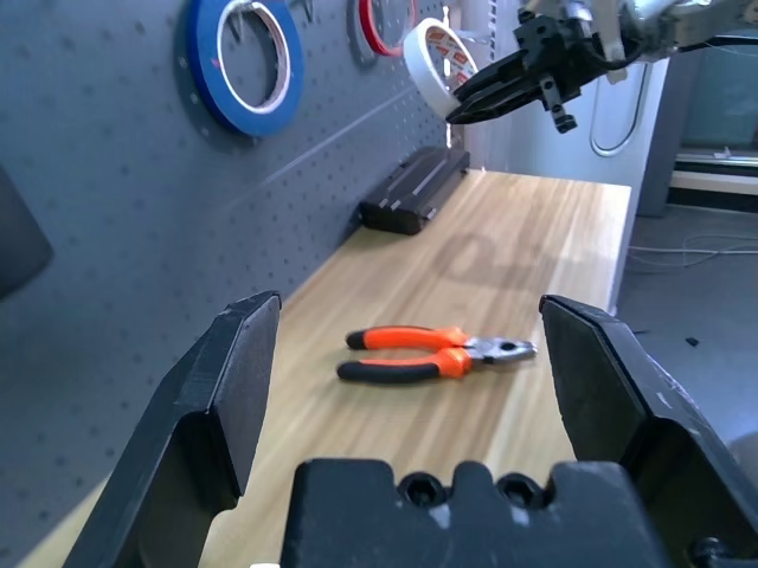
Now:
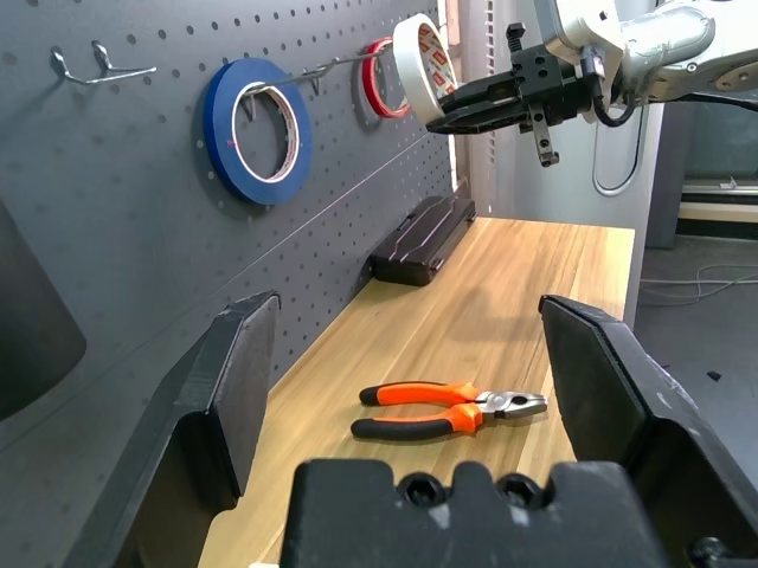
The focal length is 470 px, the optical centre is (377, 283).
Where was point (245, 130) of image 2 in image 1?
[232, 52]
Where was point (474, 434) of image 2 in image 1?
[461, 379]
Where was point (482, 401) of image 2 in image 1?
[470, 347]
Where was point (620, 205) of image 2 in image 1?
[615, 165]
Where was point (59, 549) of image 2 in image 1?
[35, 477]
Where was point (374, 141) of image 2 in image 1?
[369, 80]
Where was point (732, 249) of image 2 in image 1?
[720, 219]
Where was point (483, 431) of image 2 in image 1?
[470, 376]
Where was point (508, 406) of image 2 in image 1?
[496, 352]
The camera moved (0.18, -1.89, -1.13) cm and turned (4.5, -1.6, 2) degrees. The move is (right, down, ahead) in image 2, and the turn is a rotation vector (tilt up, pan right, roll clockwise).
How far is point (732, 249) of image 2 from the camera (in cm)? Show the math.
In image 1: (720, 219)
Lens distortion: small
With the camera's turn undone = (720, 219) rotated by (-4.5, 1.6, -2) degrees = (736, 243)
Shift in y = 243 − 249 = -6 px, too small to triangulate
Depth ≈ 155.7 cm
